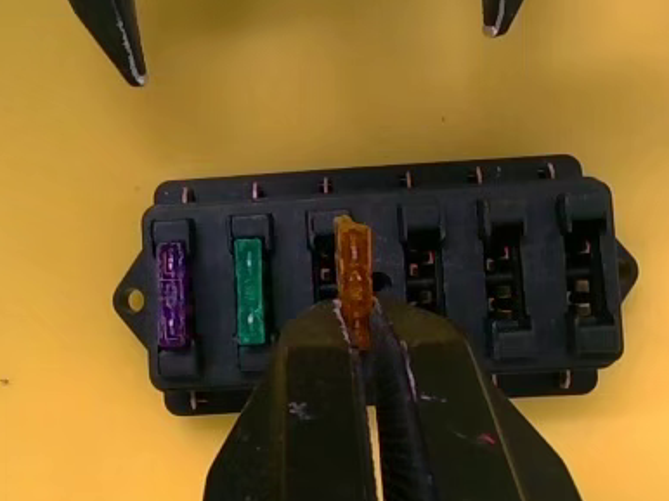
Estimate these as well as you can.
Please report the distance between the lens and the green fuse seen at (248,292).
About 122 millimeters

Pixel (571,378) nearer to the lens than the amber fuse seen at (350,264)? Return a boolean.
False

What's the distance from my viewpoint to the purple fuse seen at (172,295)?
About 123 millimeters

